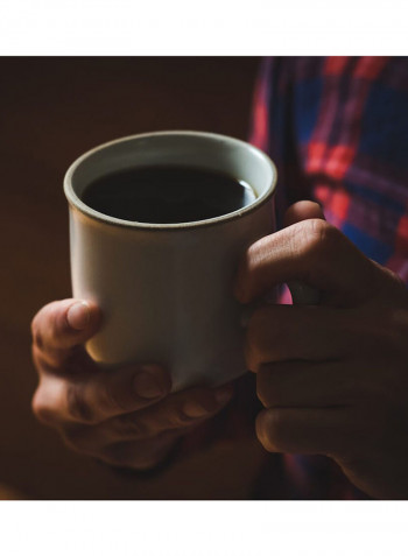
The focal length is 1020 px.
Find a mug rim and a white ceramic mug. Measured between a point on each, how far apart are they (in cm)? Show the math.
Mug rim: at (174, 225), depth: about 38.5 cm
White ceramic mug: at (169, 260), depth: about 39.2 cm
Difference across the image: about 1.3 cm
Depth difference = 39.2 - 38.5 = 0.7 cm
Straight-line distance = sqrt(difference across the image^2 + depth difference^2) = sqrt(1.3^2 + 0.7^2) = 1.5 cm
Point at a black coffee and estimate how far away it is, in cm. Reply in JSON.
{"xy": [167, 195], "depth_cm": 44.5}
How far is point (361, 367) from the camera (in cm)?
41.5
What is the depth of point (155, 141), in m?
0.453
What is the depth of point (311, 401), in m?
0.420
